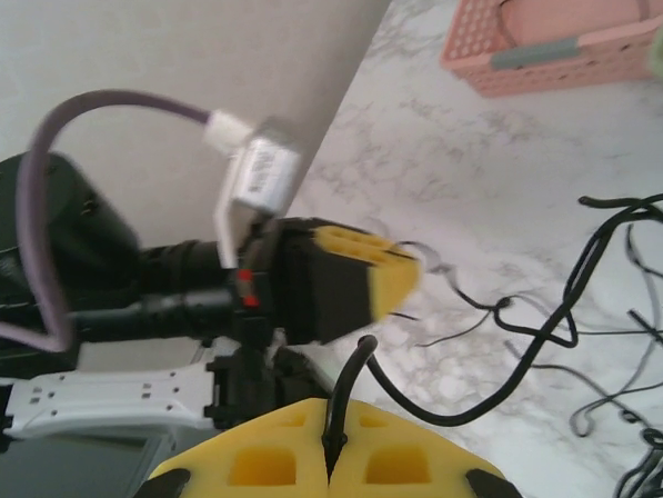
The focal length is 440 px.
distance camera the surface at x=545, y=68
Roughly 418 mm from the viewpoint.
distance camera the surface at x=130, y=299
Roughly 234 mm from the viewpoint.
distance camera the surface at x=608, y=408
Roughly 338 mm from the viewpoint.
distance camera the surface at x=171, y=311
Roughly 237 mm from the viewpoint.
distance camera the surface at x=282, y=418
Roughly 80 mm from the viewpoint.
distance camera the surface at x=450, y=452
Roughly 68 mm from the viewpoint.
